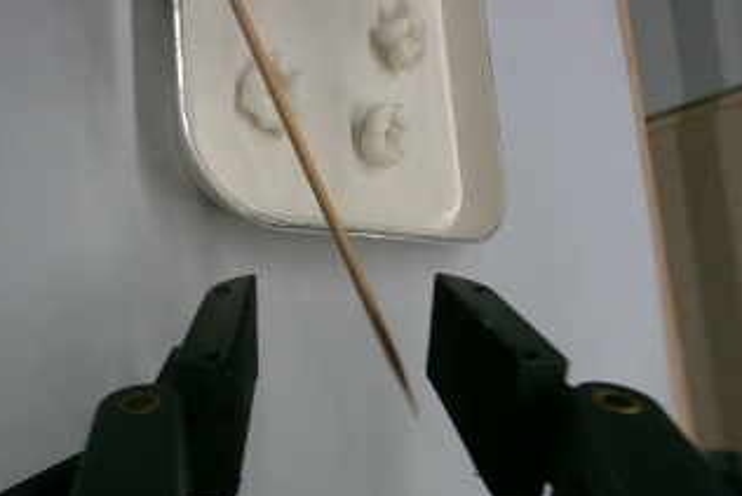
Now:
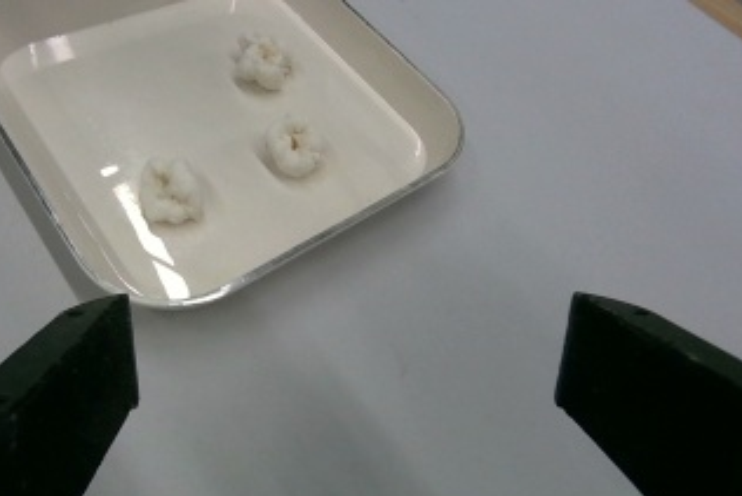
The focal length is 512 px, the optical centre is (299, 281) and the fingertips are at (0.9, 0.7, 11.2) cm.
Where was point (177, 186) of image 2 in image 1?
[288, 97]
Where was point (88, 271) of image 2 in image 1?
[182, 109]
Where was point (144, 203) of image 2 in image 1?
[246, 84]
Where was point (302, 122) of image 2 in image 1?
[404, 119]
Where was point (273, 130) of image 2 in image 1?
[382, 110]
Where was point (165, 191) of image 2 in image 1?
[272, 91]
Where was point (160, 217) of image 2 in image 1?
[255, 111]
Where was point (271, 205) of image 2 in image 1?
[335, 169]
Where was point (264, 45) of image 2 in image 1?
[414, 25]
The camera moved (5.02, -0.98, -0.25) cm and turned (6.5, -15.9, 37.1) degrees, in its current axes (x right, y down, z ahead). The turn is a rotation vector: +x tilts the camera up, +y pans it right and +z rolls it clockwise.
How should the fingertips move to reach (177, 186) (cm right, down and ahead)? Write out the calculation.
Same point in image 1: (288, 97)
Lens distortion: small
Without the rotation = (288, 97) rotated by (-6.5, 15.9, -37.1) degrees = (331, 155)
Disparity in x = 331 - 177 = 154 px
Pixels from centre = 331 - 299 = 32 px
Depth = (focal length · move right - pixels from centre · move ahead) / disparity = (512 · 5.02 - 32 · (-0.25)) / 154 = (2570.24 - (-8)) / 154 = 2578.24 / 154 = 16.7 cm
Right of the camera = (x - centre x) · depth / focal length = (177 - 299) · 16.7 / 512 = -4.0 cm
Down from the camera = (y - centre y) · depth / focal length = (186 - 281) · 16.7 / 512 = -3.1 cm
Offset = (right, down, depth) - fingertips = (-4.0, -3.1, 16.7) - (0.9, 0.7, 11.2) = (-4.9, -3.8, 5.5) cm
Between the fingers? no
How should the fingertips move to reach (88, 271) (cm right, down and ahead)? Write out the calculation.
Same point in image 1: (182, 109)
Lens distortion: small
Without the rotation = (182, 109) rotated by (-6.5, 15.9, -37.1) degrees = (261, 229)
Disparity in x = 261 - 88 = 173 px
Pixels from centre = 261 - 299 = -38 px
Depth = (focal length · move right - pixels from centre · move ahead) / disparity = (512 · 5.02 - (-38) · (-0.25)) / 173 = (2570.24 - 9.5) / 173 = 2560.74 / 173 = 14.8 cm
Right of the camera = (x - centre x) · depth / focal length = (88 - 299) · 14.8 / 512 = -6.1 cm
Down from the camera = (y - centre y) · depth / focal length = (271 - 281) · 14.8 / 512 = -0.3 cm
Offset = (right, down, depth) - fingertips = (-6.1, -0.3, 14.8) - (0.9, 0.7, 11.2) = (-7.0, -1.0, 3.6) cm
Between the fingers? no
